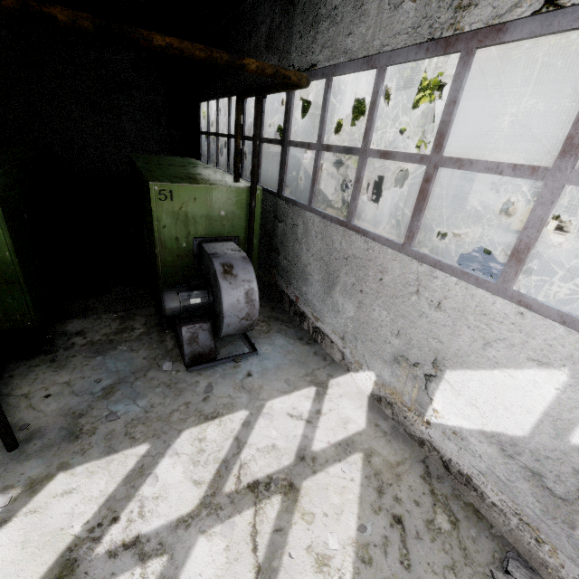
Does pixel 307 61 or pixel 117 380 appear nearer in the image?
pixel 117 380

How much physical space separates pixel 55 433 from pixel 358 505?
4.06 m

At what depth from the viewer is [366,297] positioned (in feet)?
16.1

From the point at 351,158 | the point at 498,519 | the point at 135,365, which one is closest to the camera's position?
the point at 498,519

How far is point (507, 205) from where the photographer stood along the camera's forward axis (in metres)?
22.4

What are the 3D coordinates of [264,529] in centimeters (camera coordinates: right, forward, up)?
(-27, 320, -265)

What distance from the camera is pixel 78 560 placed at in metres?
2.80

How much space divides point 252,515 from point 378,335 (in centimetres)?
301

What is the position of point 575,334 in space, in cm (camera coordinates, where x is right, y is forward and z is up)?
(260, 263, -41)

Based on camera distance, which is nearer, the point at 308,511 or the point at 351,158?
the point at 308,511

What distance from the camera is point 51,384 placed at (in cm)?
459

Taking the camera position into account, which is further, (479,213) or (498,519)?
(479,213)

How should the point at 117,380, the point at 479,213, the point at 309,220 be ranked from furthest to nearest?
the point at 479,213 > the point at 309,220 > the point at 117,380

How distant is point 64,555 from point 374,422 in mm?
4026

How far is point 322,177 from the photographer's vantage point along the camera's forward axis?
58.4 feet

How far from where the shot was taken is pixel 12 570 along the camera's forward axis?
2688mm

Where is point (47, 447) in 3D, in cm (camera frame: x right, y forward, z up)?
(-311, 371, -203)

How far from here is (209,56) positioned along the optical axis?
2.83 m

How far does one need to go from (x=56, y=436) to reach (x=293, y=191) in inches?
625

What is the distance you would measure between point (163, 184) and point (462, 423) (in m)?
5.67

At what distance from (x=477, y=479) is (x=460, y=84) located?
15.4 ft

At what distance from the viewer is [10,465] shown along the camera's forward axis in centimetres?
348

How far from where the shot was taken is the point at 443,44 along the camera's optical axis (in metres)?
3.35
